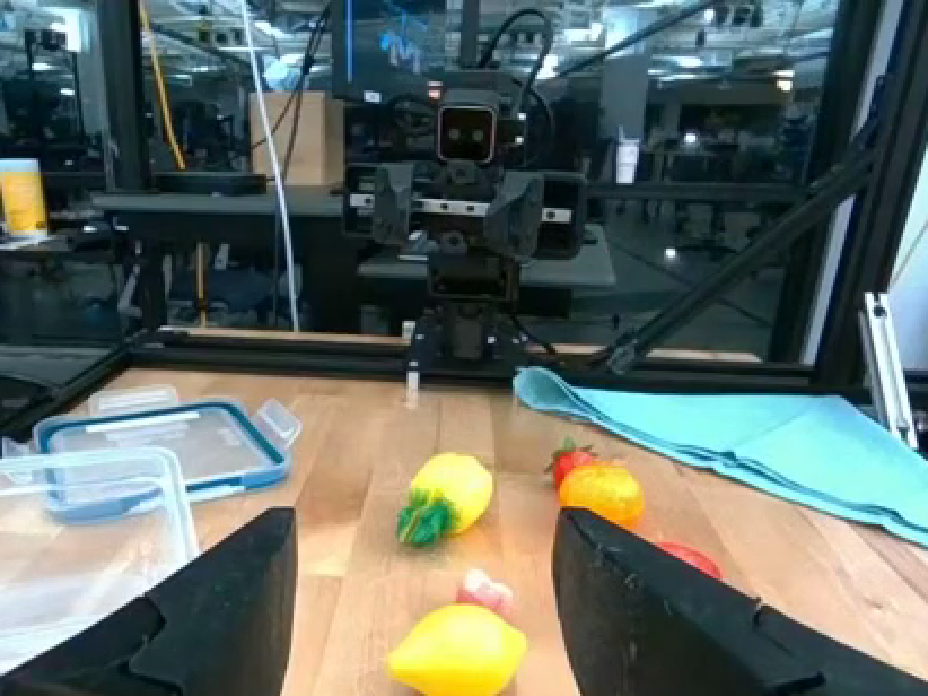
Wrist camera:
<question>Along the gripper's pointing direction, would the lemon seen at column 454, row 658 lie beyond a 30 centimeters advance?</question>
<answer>No</answer>
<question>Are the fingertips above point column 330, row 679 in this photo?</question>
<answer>Yes</answer>
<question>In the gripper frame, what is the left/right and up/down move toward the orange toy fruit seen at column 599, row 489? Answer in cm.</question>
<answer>Right: 13.9 centimeters / down: 14.9 centimeters</answer>
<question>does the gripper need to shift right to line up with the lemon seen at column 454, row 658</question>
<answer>Yes</answer>
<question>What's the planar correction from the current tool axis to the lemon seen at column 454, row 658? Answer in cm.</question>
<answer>Right: 2.9 centimeters / down: 15.1 centimeters</answer>
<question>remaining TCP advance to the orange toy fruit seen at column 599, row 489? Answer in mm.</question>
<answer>Roughly 327 millimeters</answer>
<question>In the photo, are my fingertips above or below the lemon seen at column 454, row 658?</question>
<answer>Above</answer>
